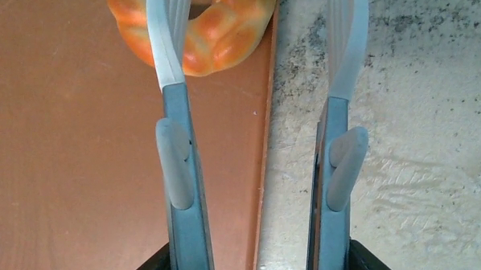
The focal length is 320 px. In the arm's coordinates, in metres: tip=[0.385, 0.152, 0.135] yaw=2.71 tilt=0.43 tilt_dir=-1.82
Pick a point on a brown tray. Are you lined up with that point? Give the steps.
Brown tray: pixel (83, 214)
Where the gripper would land: (278, 184)
Error right in the image ≈ -0.146 m
Error up in the image ≈ -0.023 m
Image right, in the arm's axes = (cos(yaw), sin(yaw)) = (cos(2.71), sin(2.71)) = (-0.908, 0.418)
Image up, in the arm's axes = (-sin(yaw), cos(yaw)) = (-0.418, -0.908)
Move = error right * image right + error up * image up = -0.146 * (-0.908, 0.418) + (-0.023) * (-0.418, -0.908) = (0.142, -0.040) m
Target = tip + move = (0.385, 0.152) + (0.142, -0.040) = (0.527, 0.112) m
Distance to move = sqrt(0.142^2 + (-0.040)^2) = 0.148 m
Lined up (within 0.02 m)? 0.148 >= 0.02, so no
